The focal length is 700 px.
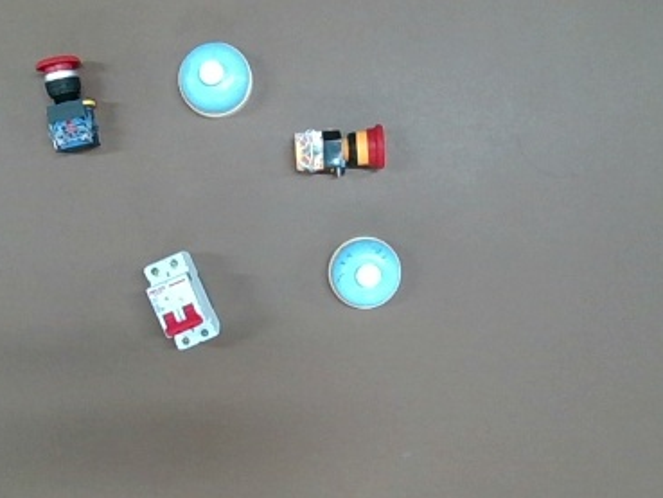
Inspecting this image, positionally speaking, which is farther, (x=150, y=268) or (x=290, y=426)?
(x=290, y=426)

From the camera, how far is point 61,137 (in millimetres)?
583

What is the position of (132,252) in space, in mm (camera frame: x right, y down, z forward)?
(-180, 3, 620)

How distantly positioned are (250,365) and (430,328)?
0.549 ft

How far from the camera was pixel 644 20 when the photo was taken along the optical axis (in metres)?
0.63

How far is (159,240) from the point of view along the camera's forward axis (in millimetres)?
621

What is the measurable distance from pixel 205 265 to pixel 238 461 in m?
0.18

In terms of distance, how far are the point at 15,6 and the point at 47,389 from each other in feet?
1.13

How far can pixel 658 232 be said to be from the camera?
2.104 ft

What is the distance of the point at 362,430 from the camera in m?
0.64

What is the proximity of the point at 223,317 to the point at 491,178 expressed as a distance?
10.66 inches

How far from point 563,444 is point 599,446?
0.03 m

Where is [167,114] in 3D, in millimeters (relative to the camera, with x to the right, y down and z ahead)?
(-146, -120, 615)

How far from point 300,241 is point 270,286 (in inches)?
1.93

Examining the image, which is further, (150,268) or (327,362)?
(327,362)

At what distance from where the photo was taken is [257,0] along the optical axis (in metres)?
0.61

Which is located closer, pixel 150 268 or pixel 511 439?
pixel 150 268

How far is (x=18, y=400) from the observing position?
622 millimetres

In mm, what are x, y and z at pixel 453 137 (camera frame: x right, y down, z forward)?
(108, -99, 629)

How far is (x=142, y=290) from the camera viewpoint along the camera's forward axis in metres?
0.62

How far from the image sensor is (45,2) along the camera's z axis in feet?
1.98
